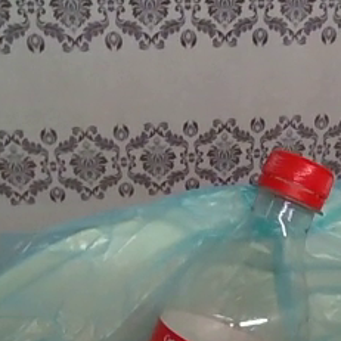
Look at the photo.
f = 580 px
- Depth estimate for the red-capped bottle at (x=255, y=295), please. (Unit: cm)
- 24.7 centimeters.
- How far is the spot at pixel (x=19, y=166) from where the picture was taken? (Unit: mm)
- 515 millimeters.
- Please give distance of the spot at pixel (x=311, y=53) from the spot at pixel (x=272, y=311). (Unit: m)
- 0.300 meters.
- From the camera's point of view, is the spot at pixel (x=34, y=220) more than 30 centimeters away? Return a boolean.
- True
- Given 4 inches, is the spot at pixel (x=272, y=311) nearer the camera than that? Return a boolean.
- False
